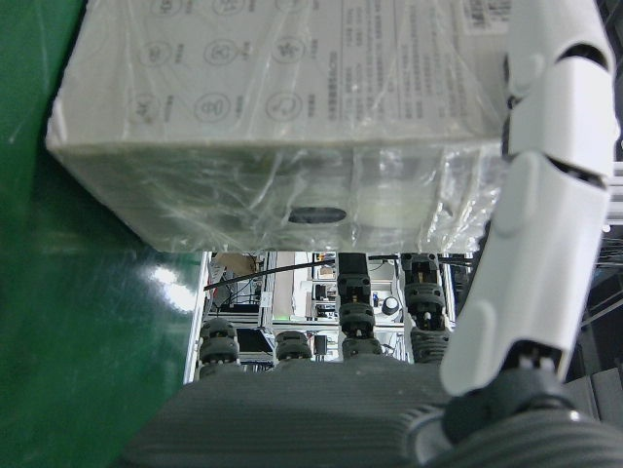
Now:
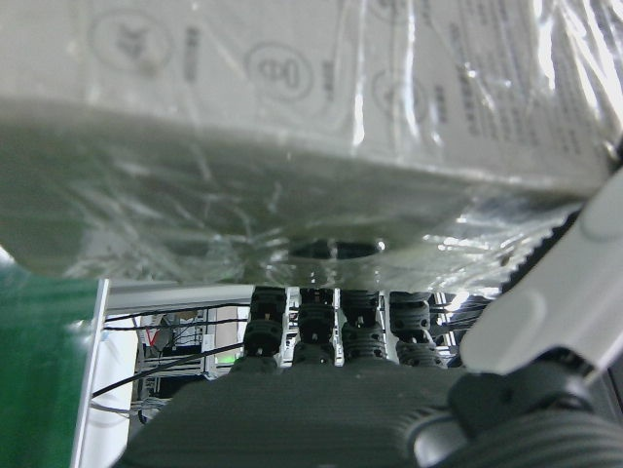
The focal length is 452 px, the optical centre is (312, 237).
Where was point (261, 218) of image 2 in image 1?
moved
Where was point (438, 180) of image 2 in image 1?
moved
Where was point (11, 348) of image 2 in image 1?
hidden
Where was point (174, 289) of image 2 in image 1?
hidden
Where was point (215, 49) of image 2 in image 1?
moved
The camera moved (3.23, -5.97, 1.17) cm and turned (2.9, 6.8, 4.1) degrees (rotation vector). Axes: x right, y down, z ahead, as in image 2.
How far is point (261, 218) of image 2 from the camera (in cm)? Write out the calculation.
Same point in image 1: it moved, so can't triangulate
Depth ≈ 10.6 cm
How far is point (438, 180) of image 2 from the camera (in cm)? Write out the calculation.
Same point in image 1: it moved, so can't triangulate
Depth ≈ 9.0 cm
